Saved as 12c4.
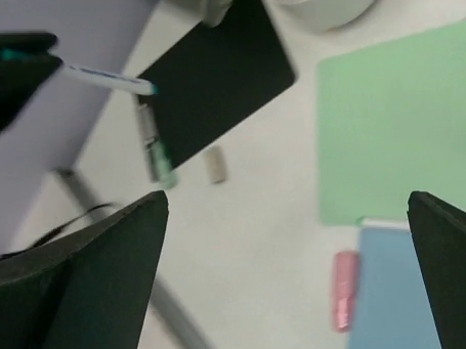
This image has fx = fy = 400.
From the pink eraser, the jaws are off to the left as seen in the photo.
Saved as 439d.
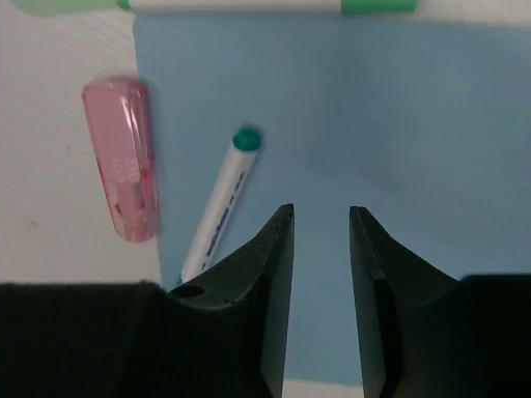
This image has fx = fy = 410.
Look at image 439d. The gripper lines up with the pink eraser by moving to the left.
